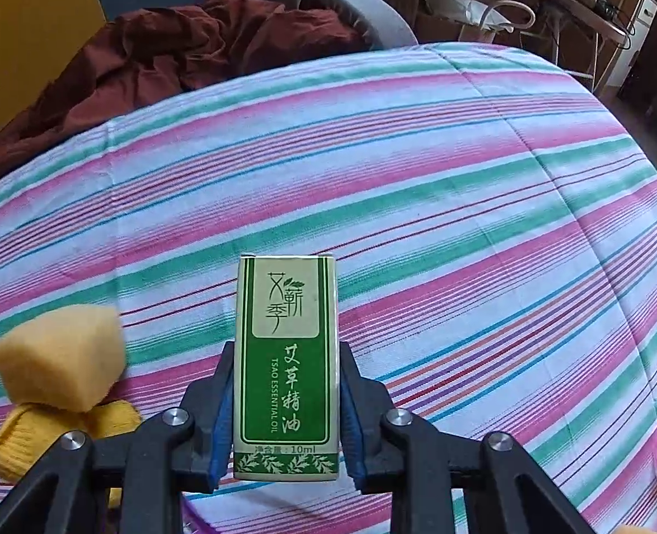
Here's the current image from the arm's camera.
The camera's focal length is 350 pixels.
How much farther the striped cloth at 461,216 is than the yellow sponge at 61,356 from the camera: twelve centimetres.
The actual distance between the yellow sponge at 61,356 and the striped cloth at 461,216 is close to twenty-seven centimetres.
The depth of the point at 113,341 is seventeen centimetres.
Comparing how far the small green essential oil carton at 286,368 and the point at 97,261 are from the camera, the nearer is the small green essential oil carton at 286,368.
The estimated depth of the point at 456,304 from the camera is twenty-one centimetres.
